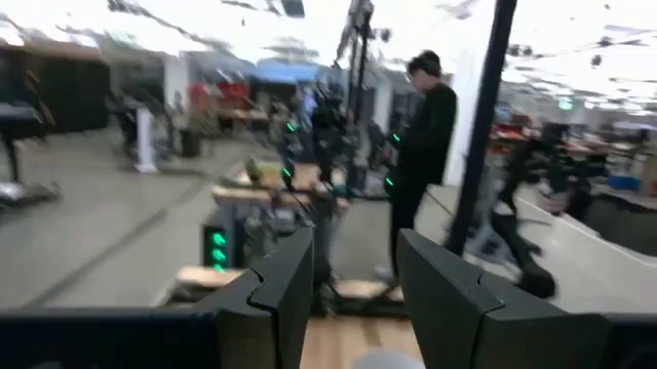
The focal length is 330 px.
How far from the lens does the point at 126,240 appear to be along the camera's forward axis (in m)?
3.010

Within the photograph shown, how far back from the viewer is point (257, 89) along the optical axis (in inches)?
219.13

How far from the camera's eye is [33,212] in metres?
3.332

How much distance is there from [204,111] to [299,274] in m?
6.100

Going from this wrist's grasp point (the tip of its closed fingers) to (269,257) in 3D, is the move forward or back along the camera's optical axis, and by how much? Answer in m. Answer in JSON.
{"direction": "back", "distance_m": 0.028}

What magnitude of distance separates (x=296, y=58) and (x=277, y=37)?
0.434 metres

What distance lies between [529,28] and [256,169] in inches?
176.36

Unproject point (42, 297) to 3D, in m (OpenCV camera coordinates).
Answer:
(-1.871, 0.717, 2.134)

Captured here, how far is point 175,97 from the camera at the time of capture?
5522 millimetres

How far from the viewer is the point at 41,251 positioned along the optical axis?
2656 mm

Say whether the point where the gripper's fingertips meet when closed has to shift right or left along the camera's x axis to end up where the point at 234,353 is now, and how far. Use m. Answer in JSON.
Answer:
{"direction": "left", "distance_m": 0.021}

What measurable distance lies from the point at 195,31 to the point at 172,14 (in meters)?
0.393

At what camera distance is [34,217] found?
323.3 centimetres

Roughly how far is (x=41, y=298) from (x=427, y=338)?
2865 millimetres

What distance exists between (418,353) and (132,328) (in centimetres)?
87.6

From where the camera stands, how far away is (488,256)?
2.478m

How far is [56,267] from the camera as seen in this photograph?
97.51 inches

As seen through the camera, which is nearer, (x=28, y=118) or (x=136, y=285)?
(x=136, y=285)

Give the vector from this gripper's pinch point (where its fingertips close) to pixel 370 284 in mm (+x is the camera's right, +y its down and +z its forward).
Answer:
(114, 289, 945)

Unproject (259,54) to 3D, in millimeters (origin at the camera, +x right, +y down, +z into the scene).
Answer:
(-1163, -2157, 5379)

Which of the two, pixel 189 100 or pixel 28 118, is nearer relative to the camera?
pixel 28 118

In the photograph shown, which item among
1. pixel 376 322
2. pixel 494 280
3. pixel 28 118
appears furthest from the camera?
pixel 28 118

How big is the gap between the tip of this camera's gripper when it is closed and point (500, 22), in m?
0.734

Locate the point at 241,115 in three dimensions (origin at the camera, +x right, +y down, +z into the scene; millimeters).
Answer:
(-1519, -1233, 5665)

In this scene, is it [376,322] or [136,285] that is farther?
[136,285]

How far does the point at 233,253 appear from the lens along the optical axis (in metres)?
2.185

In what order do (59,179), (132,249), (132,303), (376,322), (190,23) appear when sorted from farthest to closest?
(190,23)
(59,179)
(132,249)
(132,303)
(376,322)
